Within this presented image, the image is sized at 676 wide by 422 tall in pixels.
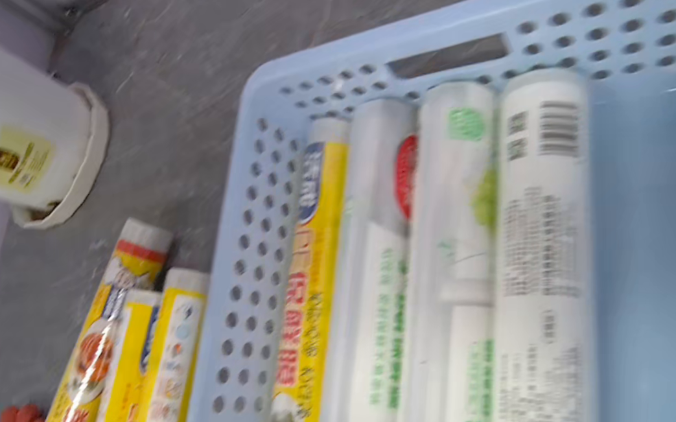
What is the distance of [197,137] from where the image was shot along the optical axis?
454mm

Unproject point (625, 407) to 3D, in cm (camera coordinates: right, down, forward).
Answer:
(13.9, 8.8, 20.5)

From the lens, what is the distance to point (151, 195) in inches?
18.46

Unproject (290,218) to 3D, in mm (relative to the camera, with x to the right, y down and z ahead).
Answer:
(-31, 6, 319)

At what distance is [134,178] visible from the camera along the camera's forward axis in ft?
1.614

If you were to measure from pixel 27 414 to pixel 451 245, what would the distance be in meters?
0.443

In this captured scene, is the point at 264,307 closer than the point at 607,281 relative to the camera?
No

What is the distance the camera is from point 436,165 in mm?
252

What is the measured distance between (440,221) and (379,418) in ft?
0.330

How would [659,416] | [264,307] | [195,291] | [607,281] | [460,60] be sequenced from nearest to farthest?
[659,416], [607,281], [460,60], [264,307], [195,291]

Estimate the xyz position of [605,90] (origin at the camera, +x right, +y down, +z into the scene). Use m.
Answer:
(0.144, -0.060, 0.243)

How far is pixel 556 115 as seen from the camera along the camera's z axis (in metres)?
0.224

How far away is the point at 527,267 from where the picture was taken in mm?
206

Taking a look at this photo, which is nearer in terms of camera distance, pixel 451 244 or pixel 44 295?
pixel 451 244

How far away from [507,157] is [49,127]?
18.64 inches

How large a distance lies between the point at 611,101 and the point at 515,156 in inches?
2.87

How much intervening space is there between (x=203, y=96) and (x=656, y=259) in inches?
15.74

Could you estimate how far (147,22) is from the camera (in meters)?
0.572

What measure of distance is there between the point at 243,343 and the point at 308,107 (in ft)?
0.474

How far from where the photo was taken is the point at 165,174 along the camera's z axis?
46.4 cm

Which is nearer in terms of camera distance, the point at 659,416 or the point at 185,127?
the point at 659,416

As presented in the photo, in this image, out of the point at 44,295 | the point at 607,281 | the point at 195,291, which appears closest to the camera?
the point at 607,281

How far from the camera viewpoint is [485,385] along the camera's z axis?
8.30 inches
